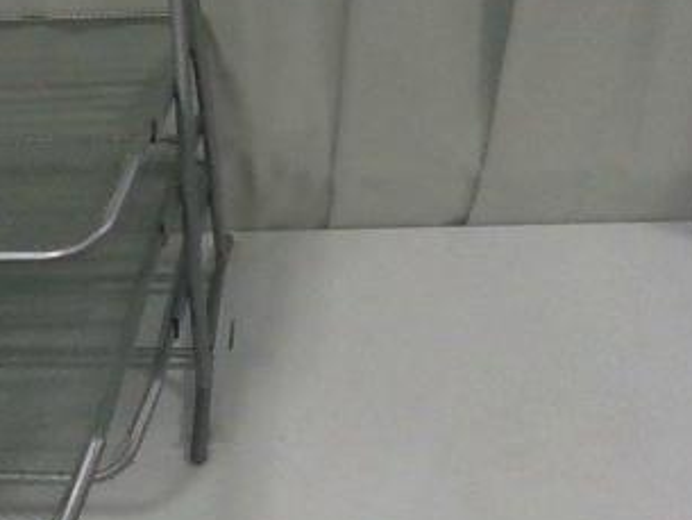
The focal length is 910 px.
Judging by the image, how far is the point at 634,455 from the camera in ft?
1.753

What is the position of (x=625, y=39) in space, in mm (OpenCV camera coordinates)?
(208, -165, 711)

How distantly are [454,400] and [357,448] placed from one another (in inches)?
3.11

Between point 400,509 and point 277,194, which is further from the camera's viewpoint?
point 277,194

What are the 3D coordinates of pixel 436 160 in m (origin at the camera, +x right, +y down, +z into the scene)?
(0.071, -0.080, 0.747)

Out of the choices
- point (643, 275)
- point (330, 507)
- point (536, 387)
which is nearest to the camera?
point (330, 507)

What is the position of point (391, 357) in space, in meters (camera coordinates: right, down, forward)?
(0.029, 0.066, 0.614)

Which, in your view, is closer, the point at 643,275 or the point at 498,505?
the point at 498,505

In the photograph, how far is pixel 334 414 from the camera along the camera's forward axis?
0.556 m

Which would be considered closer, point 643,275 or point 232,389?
point 232,389

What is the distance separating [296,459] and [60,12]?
14.83 inches

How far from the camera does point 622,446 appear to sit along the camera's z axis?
0.542 m

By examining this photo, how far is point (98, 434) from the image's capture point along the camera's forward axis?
35.3cm

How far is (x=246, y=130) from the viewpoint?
0.721 meters

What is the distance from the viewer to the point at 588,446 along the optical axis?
54.1 cm

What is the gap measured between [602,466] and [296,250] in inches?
12.33

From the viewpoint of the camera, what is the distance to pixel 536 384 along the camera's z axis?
0.592 meters

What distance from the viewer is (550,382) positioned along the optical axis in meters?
0.595

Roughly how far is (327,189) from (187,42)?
27.4cm

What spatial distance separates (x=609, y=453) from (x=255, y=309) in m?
0.263

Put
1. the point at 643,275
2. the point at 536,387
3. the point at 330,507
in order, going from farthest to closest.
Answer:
the point at 643,275
the point at 536,387
the point at 330,507

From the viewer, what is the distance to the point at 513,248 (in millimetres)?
756

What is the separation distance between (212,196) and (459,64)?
21.2cm
